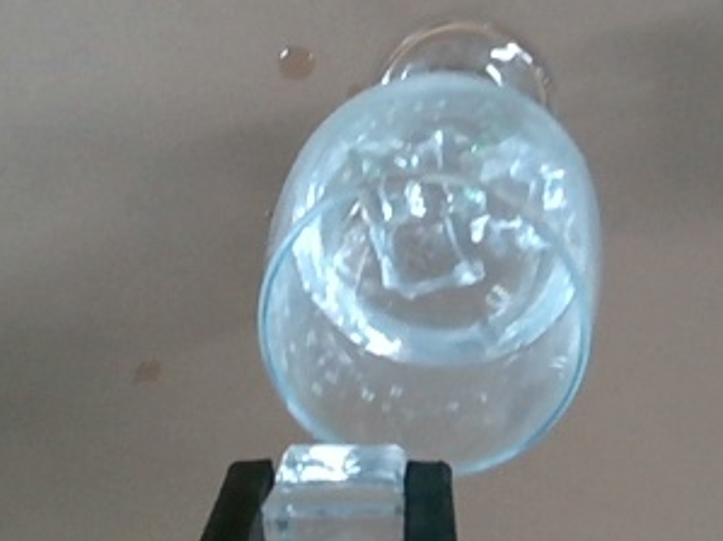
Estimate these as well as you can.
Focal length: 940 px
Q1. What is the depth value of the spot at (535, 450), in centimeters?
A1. Close to 41.3cm.

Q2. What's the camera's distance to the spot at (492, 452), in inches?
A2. That's 7.7in.

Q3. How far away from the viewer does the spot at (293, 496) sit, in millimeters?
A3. 150mm, roughly.

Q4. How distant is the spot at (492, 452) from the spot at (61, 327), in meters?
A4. My estimate is 0.278m.

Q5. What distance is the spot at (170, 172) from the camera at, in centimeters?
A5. About 38.8cm.

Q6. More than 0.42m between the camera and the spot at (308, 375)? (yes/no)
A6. no

